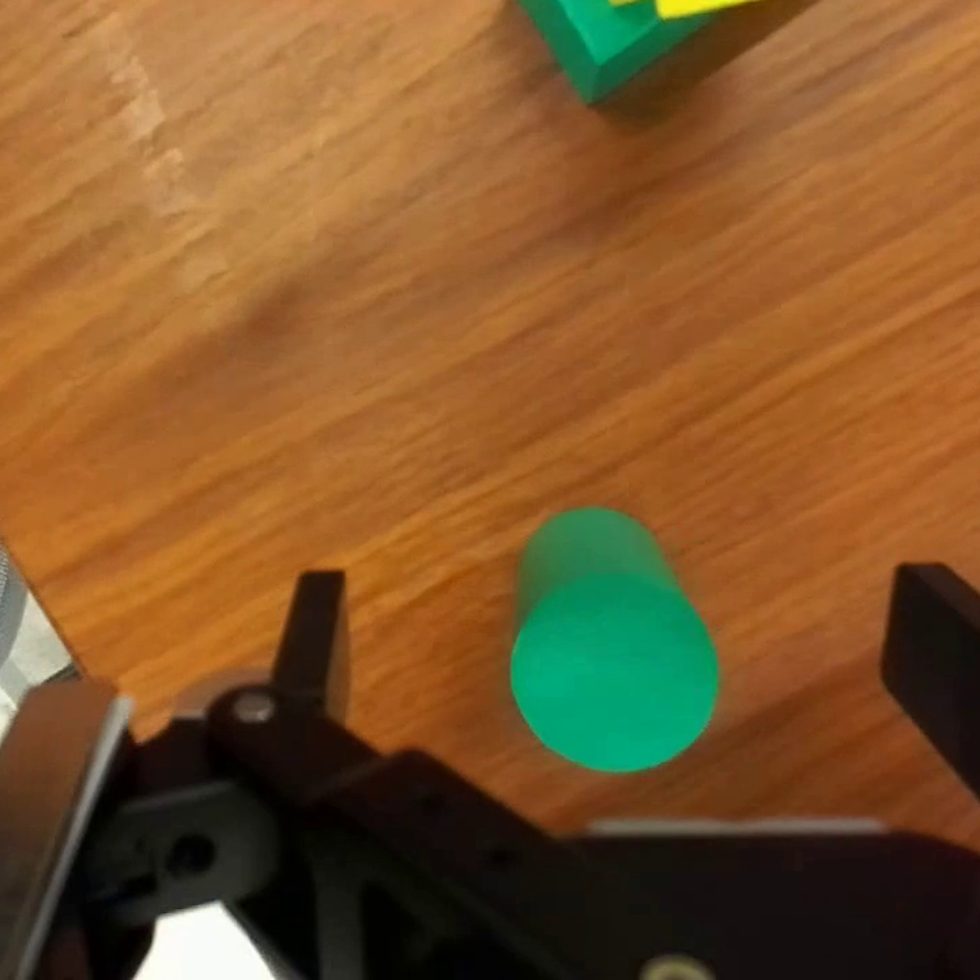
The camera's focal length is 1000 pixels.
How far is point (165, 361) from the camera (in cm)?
20.1
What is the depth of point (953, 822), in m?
0.197
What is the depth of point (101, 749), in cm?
10.4
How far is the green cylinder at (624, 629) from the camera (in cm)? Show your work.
Physical size ≈ 2.7 cm
Endpoints: (515, 694), (684, 595)
Size in pixels = √((684 - 515)² + (694 - 595)²) = 196 px
Depth = focal length · physical size / size in pixels = 1000 · 2.7 / 196 = 13.8 cm
